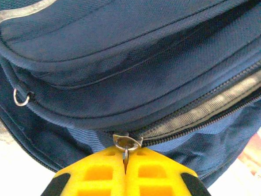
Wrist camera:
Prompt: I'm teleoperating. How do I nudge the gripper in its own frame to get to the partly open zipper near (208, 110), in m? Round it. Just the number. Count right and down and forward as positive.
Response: (+0.04, -0.03, +0.00)

